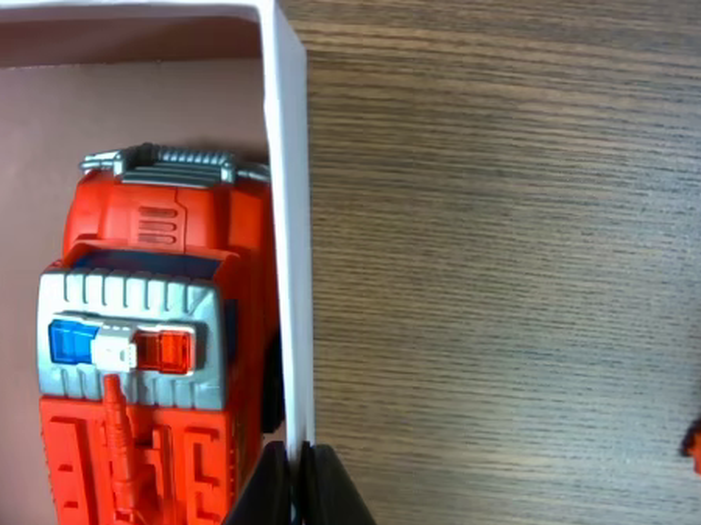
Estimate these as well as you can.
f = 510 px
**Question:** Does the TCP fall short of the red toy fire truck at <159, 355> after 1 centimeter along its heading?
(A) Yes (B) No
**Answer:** A

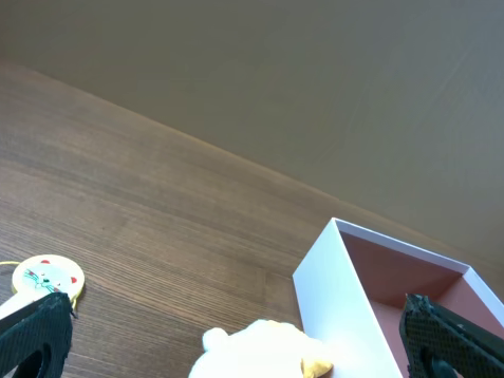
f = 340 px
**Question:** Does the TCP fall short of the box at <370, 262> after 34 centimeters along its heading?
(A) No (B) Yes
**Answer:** A

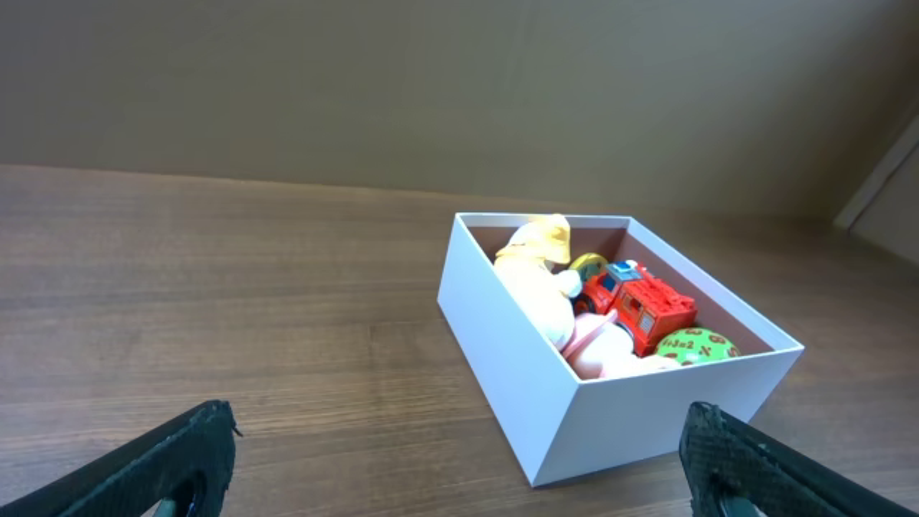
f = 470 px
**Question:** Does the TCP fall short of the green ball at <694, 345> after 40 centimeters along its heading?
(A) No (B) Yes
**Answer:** A

